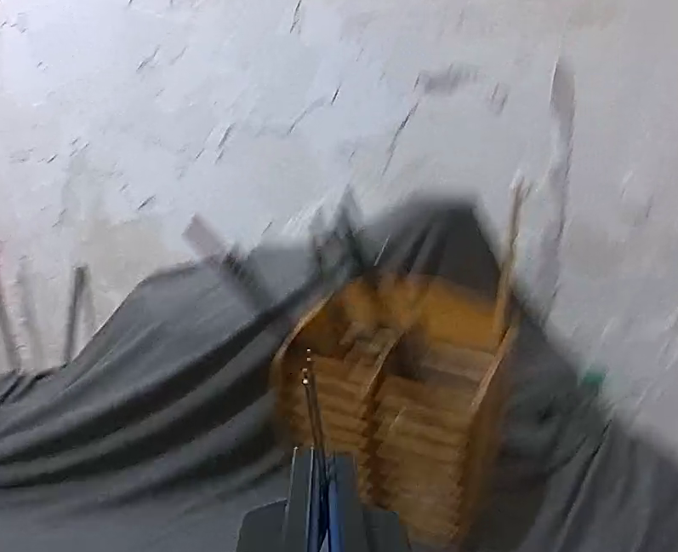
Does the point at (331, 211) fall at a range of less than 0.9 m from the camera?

Yes.

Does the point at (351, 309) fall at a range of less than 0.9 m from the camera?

Yes.

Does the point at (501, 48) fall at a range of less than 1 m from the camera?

Yes.

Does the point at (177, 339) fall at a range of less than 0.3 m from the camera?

No.

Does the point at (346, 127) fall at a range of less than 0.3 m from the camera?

No.

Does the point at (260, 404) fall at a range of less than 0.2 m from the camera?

No.

